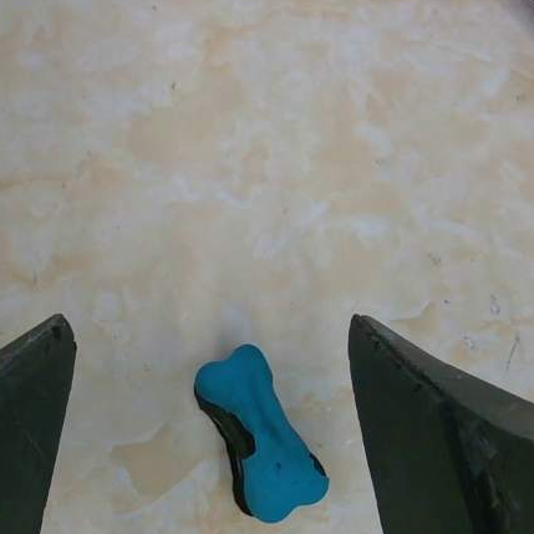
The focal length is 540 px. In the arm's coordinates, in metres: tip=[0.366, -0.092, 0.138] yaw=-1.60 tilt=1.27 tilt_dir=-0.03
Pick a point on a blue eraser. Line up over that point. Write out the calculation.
Blue eraser: pixel (280, 478)
Where the gripper would land: (211, 387)
Error right in the picture: about 0.029 m
Error up in the picture: about -0.038 m
Picture right, in the arm's axes = (cos(yaw), sin(yaw)) = (cos(-1.60), sin(-1.60)) = (-0.029, -1.000)
Picture up, in the arm's axes = (-sin(yaw), cos(yaw)) = (1.000, -0.029)
Move = error right * picture right + error up * picture up = 0.029 * (-0.029, -1.000) + (-0.038) * (1.000, -0.029) = (-0.039, -0.028) m
Target = tip + move = (0.366, -0.092) + (-0.039, -0.028) = (0.327, -0.120) m
Distance to move = sqrt((-0.039)^2 + (-0.028)^2) = 0.048 m
Lined up already (within 0.02 m)? 0.048 >= 0.02, so no
